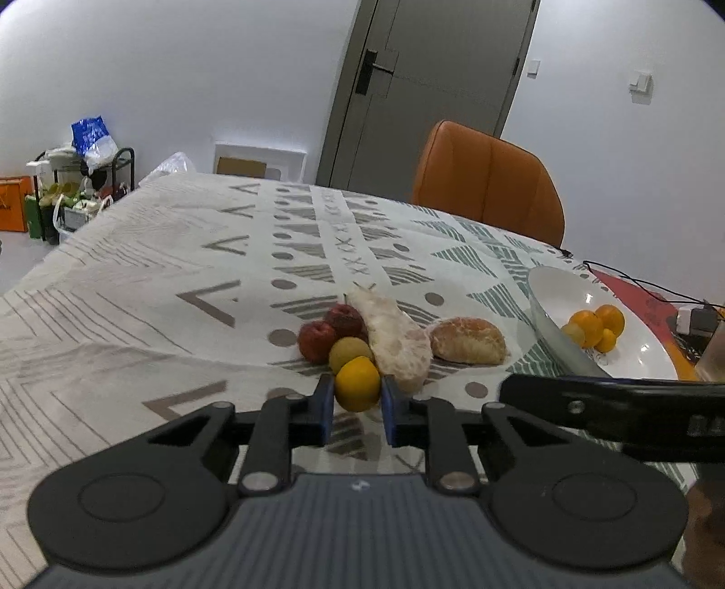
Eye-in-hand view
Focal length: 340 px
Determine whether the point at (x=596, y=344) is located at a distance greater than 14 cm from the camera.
yes
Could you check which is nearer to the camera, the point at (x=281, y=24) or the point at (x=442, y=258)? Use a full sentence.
Of the point at (x=442, y=258) and the point at (x=281, y=24), the one nearer the lens is the point at (x=442, y=258).
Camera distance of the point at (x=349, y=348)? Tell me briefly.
The depth at the point at (x=349, y=348) is 18.5 cm.
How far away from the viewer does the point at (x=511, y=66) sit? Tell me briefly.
The point at (x=511, y=66) sits 132.8 cm from the camera.
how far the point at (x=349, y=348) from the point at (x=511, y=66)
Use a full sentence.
The distance separating the point at (x=349, y=348) and the point at (x=511, y=66) is roughly 189.5 cm.
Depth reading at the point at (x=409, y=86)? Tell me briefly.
The depth of the point at (x=409, y=86) is 138.1 cm.
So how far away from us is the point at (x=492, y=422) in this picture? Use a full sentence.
The point at (x=492, y=422) has a depth from the camera of 8.5 cm.
